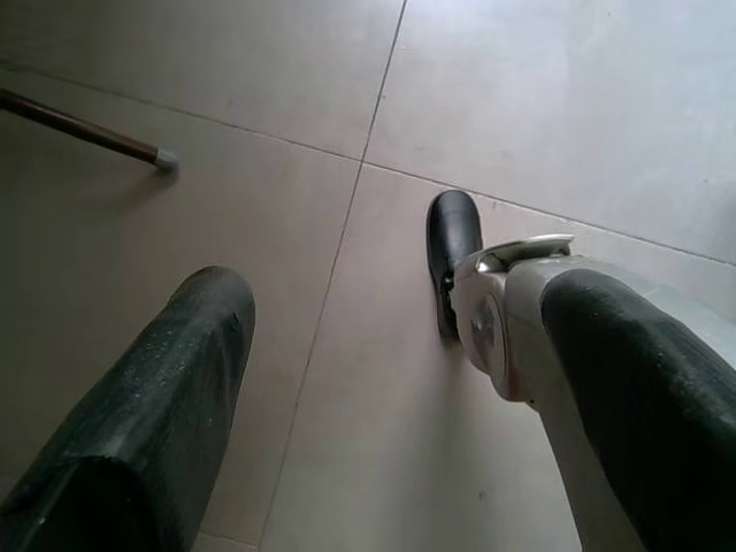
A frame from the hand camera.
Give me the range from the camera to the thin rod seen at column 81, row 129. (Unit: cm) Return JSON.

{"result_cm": 57.9}

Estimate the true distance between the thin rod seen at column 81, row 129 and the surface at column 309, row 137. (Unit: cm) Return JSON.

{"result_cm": 29.2}

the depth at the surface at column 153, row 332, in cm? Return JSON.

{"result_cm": 7.1}

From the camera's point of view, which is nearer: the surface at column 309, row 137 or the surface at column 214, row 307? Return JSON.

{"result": "surface at column 214, row 307"}

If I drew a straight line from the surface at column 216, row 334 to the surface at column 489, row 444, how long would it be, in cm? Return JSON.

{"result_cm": 67.6}

